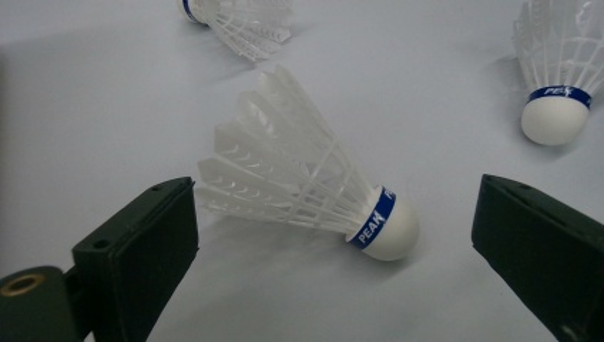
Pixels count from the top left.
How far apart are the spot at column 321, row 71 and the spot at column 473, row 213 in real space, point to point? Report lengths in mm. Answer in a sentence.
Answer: The distance from the spot at column 321, row 71 to the spot at column 473, row 213 is 119 mm.
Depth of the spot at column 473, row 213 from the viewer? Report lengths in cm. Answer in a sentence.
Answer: The spot at column 473, row 213 has a depth from the camera of 14.0 cm.
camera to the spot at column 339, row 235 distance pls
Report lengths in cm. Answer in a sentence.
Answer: From the lens, the spot at column 339, row 235 is about 13.4 cm away.
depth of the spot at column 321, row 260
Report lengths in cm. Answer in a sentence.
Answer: The distance from the camera to the spot at column 321, row 260 is 12.8 cm.
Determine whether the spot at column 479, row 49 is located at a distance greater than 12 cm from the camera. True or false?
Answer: true
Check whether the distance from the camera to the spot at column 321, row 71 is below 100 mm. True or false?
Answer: false
